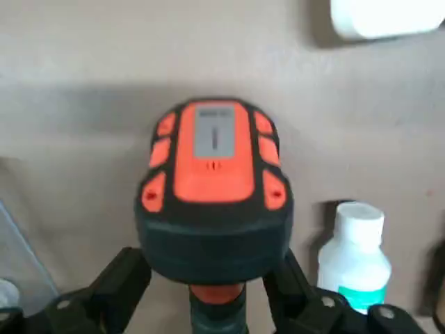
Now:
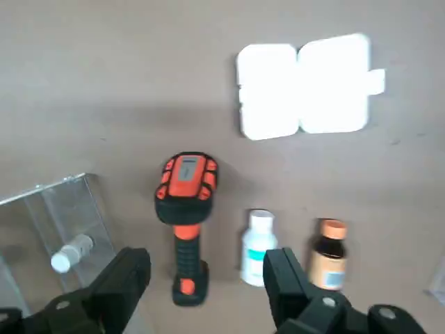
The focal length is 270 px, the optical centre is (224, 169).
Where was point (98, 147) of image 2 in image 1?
out of view
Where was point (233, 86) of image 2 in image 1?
out of view
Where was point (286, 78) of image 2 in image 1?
out of view
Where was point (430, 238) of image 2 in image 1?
out of view
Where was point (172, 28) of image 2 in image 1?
out of view
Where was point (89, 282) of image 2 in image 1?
out of view
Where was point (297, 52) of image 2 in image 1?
out of view
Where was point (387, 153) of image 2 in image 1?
out of view
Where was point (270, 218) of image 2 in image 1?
[379, 221]
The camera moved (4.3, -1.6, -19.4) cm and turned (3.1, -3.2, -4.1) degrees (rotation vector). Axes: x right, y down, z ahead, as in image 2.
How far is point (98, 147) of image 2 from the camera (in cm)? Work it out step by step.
Same point in image 1: out of view, so can't triangulate
Estimated depth ≈ 37.3 cm
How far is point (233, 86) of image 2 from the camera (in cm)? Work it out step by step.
Same point in image 1: out of view, so can't triangulate
Estimated depth ≈ 34.3 cm
